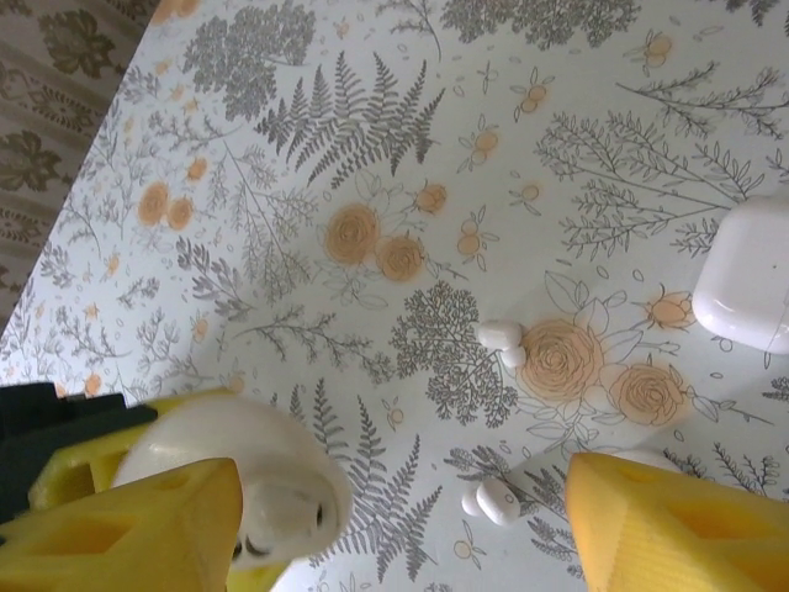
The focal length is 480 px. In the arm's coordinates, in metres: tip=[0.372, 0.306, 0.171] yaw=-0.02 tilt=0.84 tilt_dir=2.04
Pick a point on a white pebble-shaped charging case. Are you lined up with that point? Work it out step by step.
White pebble-shaped charging case: at (741, 296)
Going straight down, the gripper lands at: (556, 450)
Gap right in the image ≈ 0.081 m
Gap up in the image ≈ 0.057 m
Image right, in the arm's axes = (cos(yaw), sin(yaw)) = (cos(-0.02), sin(-0.02)) = (1.000, -0.020)
Image up, in the arm's axes = (-sin(yaw), cos(yaw)) = (0.020, 1.000)
Move = gap right × image right + gap up × image up = 0.081 × (1.000, -0.020) + 0.057 × (0.020, 1.000) = (0.082, 0.055) m
Goal = tip + move = (0.372, 0.306) + (0.082, 0.055) = (0.454, 0.361) m
Distance to move = √(0.082² + 0.055²) = 0.099 m
Lined up (within 0.02 m)? 0.099 ≥ 0.02, so no
